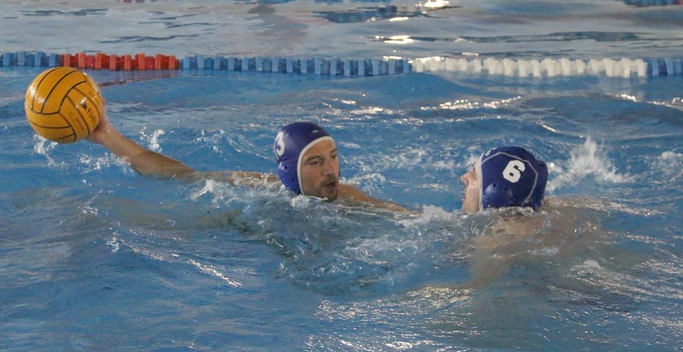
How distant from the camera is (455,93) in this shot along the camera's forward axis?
42.5 ft

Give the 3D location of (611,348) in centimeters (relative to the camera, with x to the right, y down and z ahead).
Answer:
(90, 58, 507)

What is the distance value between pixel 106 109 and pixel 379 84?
104 inches

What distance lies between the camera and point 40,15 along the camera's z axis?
2025 centimetres

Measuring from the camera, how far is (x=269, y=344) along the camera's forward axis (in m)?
5.14

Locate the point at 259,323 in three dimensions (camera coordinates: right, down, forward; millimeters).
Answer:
(-294, 530, 5465)

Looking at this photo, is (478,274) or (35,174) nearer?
(478,274)

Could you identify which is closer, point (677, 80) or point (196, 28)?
point (677, 80)

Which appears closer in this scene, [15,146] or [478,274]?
[478,274]

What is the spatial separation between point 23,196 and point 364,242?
225 centimetres

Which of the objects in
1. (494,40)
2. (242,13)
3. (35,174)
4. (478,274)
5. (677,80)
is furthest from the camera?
(242,13)

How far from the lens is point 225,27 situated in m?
18.6

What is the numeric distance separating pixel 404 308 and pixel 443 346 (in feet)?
1.96

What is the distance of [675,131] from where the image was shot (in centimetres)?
1066

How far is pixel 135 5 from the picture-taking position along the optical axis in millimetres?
22125

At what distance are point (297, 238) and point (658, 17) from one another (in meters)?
13.3

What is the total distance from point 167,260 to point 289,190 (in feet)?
3.05

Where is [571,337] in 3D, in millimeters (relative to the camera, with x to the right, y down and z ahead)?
(787, 552, 5184)

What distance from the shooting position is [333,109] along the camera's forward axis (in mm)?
11727

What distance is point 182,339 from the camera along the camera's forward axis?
16.9ft

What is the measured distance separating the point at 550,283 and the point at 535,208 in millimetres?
646

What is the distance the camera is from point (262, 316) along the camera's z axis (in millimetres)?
5566

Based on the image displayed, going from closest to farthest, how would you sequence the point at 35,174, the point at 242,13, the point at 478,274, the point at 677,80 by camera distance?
the point at 478,274 → the point at 35,174 → the point at 677,80 → the point at 242,13
